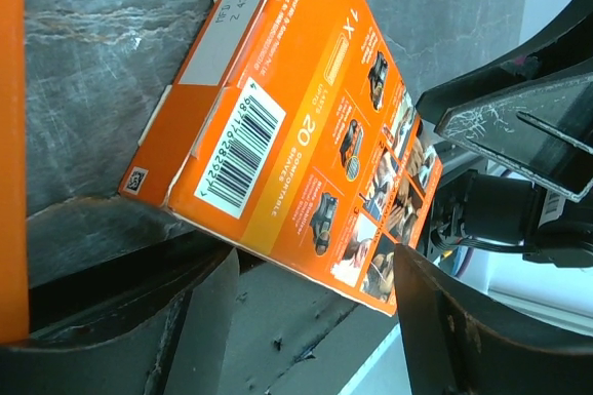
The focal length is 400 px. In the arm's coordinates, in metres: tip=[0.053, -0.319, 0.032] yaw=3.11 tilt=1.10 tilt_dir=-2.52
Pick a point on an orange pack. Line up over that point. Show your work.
Orange pack: pixel (283, 134)
Where the gripper would land: (313, 259)
Offset right in the picture ≈ -0.016 m
Offset up in the picture ≈ 0.048 m
Picture right, in the arm's axes = (cos(yaw), sin(yaw)) = (cos(3.11), sin(3.11)) = (-1.000, 0.032)
Picture up, in the arm's axes = (-sin(yaw), cos(yaw)) = (-0.032, -1.000)
Move = offset right × picture right + offset up × picture up = -0.016 × (-1.000, 0.032) + 0.048 × (-0.032, -1.000) = (0.014, -0.049) m
Goal = tip + move = (0.053, -0.319) + (0.014, -0.049) = (0.067, -0.368) m
Length of the move = √(0.014² + (-0.049)²) = 0.051 m
Lined up before moving (within 0.02 m)? 0.051 ≥ 0.02, so no
